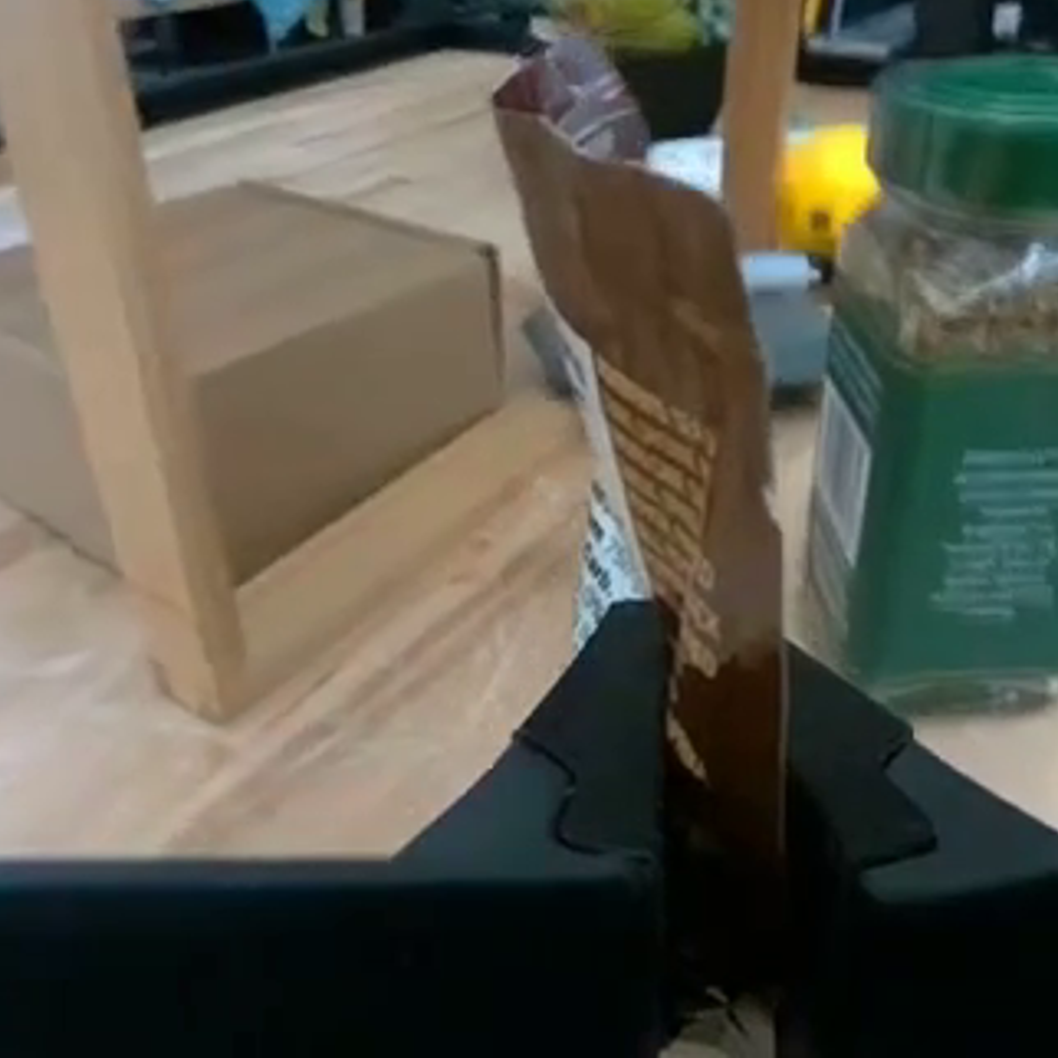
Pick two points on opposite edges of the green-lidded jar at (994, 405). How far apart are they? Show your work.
True size ≈ 10.9 cm
Endpoints: (963, 705), (1032, 58)
Size in the image = √((1032 - 963)² + (705 - 58)²) = 651 px
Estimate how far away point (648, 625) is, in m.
0.096
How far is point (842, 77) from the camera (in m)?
0.657
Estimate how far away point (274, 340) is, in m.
0.222
